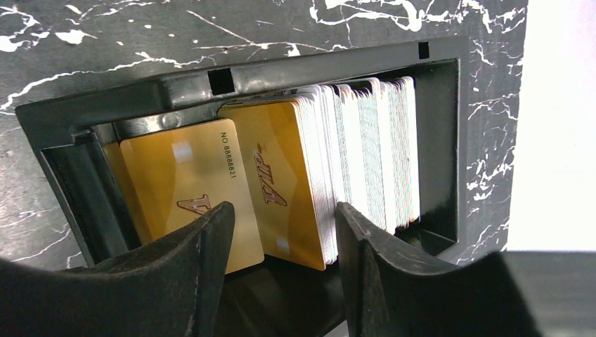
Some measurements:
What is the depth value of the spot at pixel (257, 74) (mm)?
95 mm
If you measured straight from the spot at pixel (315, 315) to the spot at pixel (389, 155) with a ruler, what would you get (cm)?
9 cm
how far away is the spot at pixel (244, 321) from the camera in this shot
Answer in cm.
14 cm
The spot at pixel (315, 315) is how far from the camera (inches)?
6 in
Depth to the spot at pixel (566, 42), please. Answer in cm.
31 cm
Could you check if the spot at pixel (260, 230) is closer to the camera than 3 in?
no
